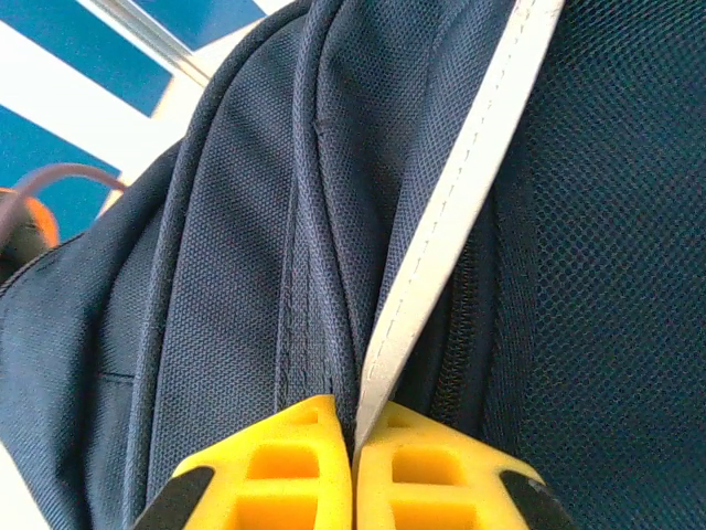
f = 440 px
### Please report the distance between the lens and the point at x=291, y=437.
about 7.2 centimetres

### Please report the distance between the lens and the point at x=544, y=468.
about 9.6 centimetres

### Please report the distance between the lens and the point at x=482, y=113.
about 7.4 centimetres

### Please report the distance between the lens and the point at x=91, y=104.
about 71.9 centimetres

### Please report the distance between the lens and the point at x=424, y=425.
about 7.7 centimetres

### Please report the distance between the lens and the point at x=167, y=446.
about 10.4 centimetres

